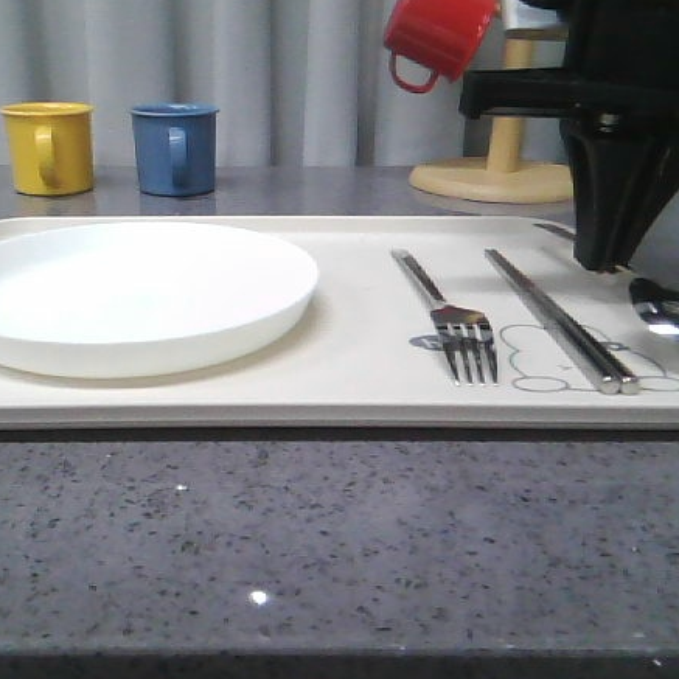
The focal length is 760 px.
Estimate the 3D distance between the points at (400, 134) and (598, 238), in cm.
43.7
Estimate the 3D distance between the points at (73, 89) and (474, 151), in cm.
43.5
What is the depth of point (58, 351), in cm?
29.0
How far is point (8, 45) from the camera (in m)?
0.738
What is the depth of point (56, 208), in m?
0.633
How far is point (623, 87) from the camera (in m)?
0.330
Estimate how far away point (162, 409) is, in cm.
26.2
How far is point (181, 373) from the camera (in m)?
0.306
